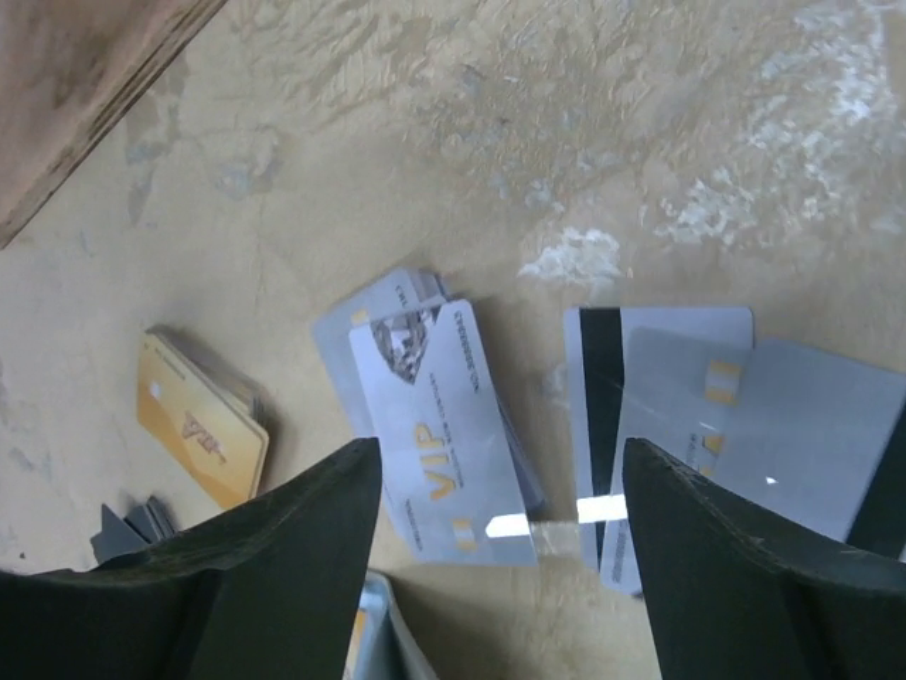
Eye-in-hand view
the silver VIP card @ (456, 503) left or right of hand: left
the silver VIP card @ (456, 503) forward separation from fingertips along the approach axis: 20mm
